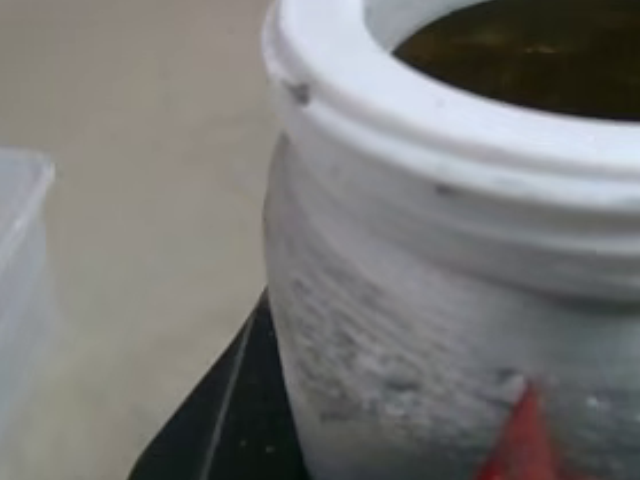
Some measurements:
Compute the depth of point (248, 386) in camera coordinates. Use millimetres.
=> roughly 72 millimetres
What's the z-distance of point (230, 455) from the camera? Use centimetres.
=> roughly 6.6 centimetres
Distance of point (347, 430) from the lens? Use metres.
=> roughly 0.059 metres
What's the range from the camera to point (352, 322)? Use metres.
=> roughly 0.057 metres
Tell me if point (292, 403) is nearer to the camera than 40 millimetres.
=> nope
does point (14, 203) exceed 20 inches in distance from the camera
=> nope
